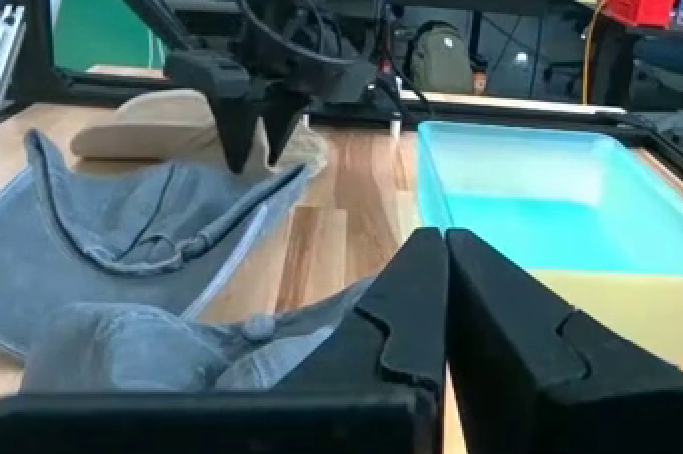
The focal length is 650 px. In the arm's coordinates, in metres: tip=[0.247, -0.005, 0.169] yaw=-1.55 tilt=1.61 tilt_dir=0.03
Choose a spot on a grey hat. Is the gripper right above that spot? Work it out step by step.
Grey hat: pixel (136, 237)
Where the gripper would land: below the picture
Gap right in the picture ≈ -0.168 m
Gap up in the picture ≈ 0.299 m
Picture right, in the arm's axes = (cos(yaw), sin(yaw)) = (cos(-1.55), sin(-1.55)) = (0.021, -1.000)
Picture up, in the arm's axes = (-sin(yaw), cos(yaw)) = (1.000, 0.021)
Move = gap right × picture right + gap up × picture up = -0.168 × (0.021, -1.000) + 0.299 × (1.000, 0.021) = (0.295, 0.174) m
New position = tip + move = (0.247, -0.005) + (0.295, 0.174) = (0.542, 0.169) m
Length of the move = √(0.295² + 0.174²) = 0.342 m
Lined up (within 0.02 m)? 0.342 ≥ 0.02, so no
